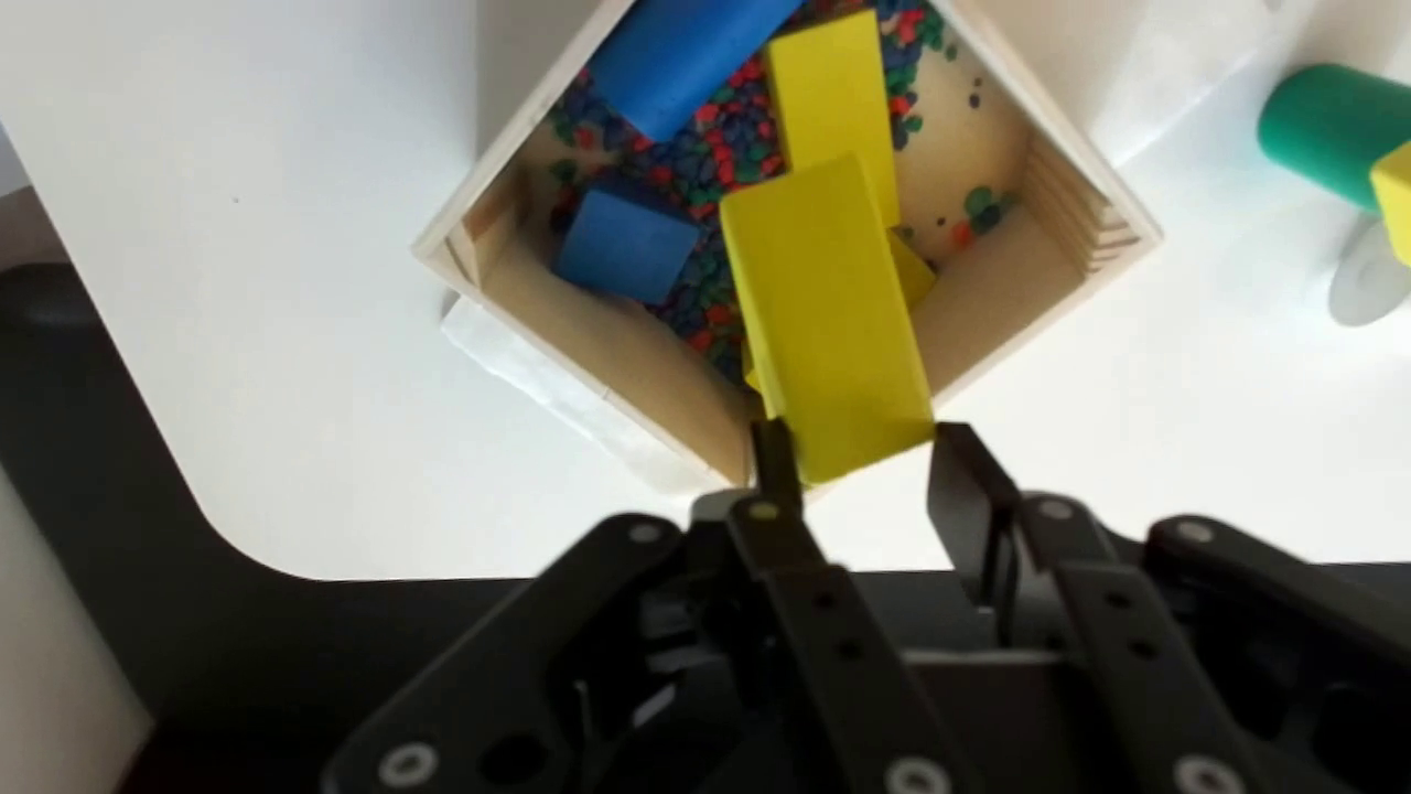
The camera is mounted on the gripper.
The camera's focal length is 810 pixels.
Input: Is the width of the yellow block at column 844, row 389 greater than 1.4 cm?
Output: yep
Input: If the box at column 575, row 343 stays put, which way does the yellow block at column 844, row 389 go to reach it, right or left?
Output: left
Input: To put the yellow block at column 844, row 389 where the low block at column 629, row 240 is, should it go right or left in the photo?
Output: left
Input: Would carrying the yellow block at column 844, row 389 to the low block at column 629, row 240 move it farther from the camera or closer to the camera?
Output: farther
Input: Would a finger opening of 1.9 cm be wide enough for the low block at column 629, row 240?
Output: nope
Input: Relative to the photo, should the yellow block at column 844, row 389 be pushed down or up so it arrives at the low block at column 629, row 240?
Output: up
